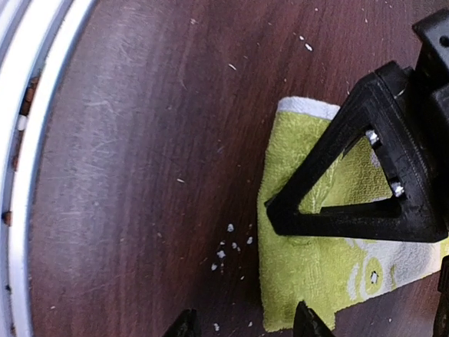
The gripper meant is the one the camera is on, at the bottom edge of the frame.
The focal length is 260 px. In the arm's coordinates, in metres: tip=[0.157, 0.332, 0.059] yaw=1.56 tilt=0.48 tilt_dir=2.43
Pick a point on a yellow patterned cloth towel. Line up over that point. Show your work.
Yellow patterned cloth towel: at (333, 274)
Spot straight below the gripper: (221, 279)
Offset right in the image ≈ 0.060 m
Offset up in the image ≈ 0.000 m
Image right, in the arm's axes = (cos(yaw), sin(yaw)) = (cos(1.56), sin(1.56)) = (0.011, 1.000)
Image up, in the arm's axes = (-sin(yaw), cos(yaw)) = (-1.000, 0.011)
Move = offset right * image right + offset up * image up = 0.060 * (0.011, 1.000) + 0.000 * (-1.000, 0.011) = (0.001, 0.060) m
Target = tip + move = (0.157, 0.332) + (0.001, 0.060) = (0.158, 0.392) m
Distance to move = sqrt(0.001^2 + 0.060^2) = 0.060 m
Lined up before moving (within 0.02 m)? 0.060 >= 0.02, so no
